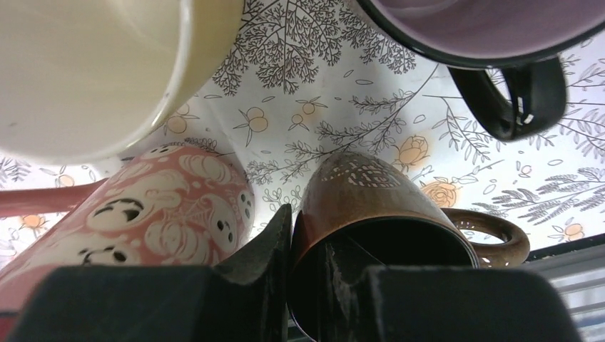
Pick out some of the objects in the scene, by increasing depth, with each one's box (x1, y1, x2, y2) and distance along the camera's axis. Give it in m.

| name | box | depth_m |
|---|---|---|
| black and purple mug | [347, 0, 605, 141] | 0.080 |
| pink mug | [0, 146, 254, 311] | 0.135 |

